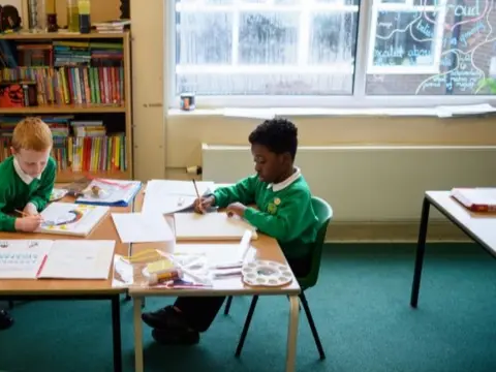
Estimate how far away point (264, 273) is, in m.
2.05
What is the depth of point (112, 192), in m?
2.85
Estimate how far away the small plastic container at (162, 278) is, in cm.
201.2
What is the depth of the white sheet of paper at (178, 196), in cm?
280.9
